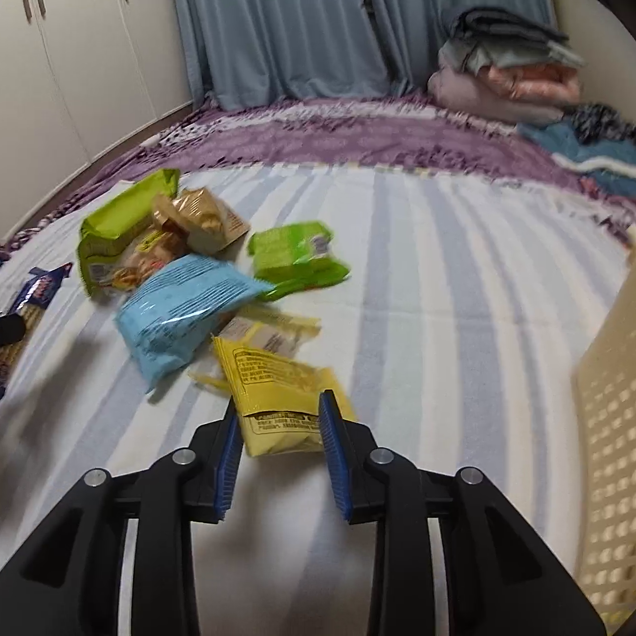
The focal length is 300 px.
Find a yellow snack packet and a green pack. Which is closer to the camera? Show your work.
Yellow snack packet: at (277, 392), depth ~ 12.5 cm
Green pack: at (293, 257), depth ~ 21.0 cm
Comparison: 12.5 < 21.0
Closer: yellow snack packet
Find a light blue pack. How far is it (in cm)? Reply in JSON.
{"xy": [179, 306], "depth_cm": 18.2}
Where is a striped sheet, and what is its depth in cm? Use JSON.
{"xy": [461, 321], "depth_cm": 17.4}
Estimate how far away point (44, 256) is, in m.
0.418
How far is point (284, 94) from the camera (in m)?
1.161
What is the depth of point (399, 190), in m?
0.331
